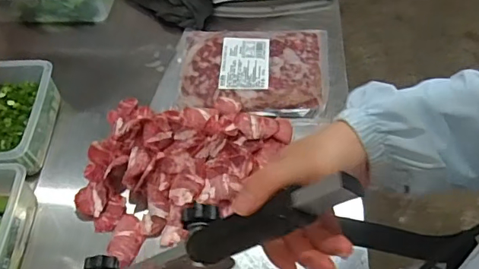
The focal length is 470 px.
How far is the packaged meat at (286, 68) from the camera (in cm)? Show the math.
Edges: (180, 75), (328, 75)
True size ≈ 22.0 cm
Size in pixels = 328 - 180 = 148 px
Depth = focal length * true size / size in pixels = 470 * 22.0 / 148 = 69.9 cm
